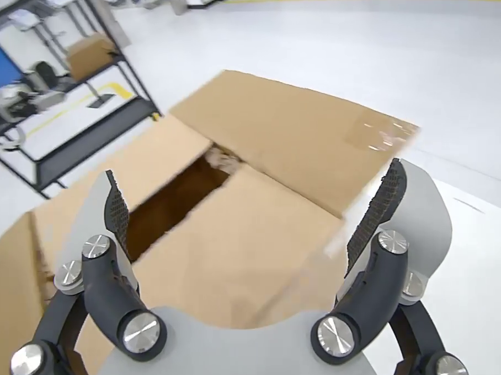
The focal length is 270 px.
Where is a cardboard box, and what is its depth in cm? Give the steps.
Pixel: (89, 54)
Endpoints: (69, 67), (111, 41)
Apparent size = √((111 - 69)² + (67 - 41)²) = 49 px
Real size ≈ 23.7 cm
Distance = focal length × real size / apparent size = 270 × 23.7 / 49 = 130.6 cm
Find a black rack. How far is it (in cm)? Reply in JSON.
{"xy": [138, 108], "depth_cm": 159.3}
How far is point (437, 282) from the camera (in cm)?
27.6
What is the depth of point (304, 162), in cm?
24.9
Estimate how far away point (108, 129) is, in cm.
153.0
